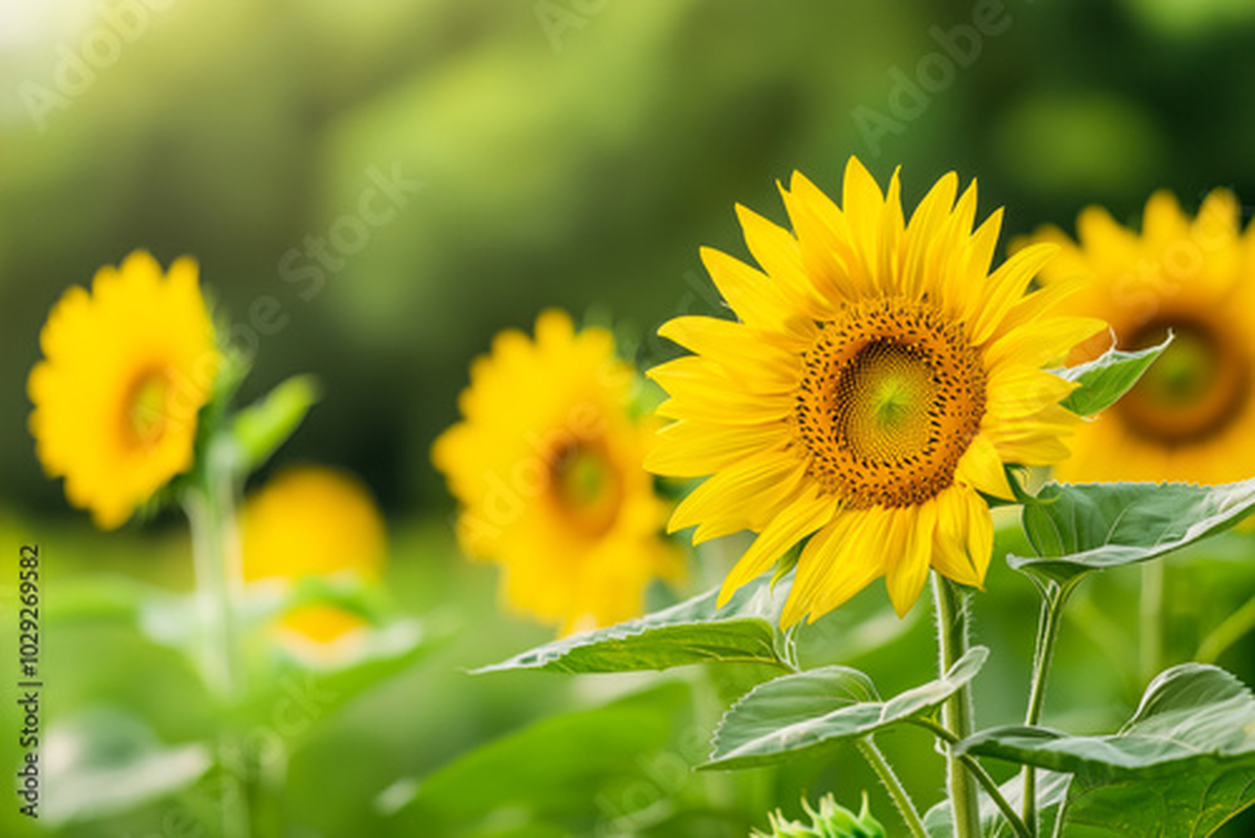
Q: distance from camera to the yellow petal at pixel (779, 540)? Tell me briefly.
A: Looks like 878 millimeters.
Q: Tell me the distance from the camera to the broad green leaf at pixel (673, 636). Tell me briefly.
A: Approximately 864 millimeters.
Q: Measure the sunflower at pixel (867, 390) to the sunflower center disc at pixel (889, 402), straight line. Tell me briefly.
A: Just about 15 millimeters.
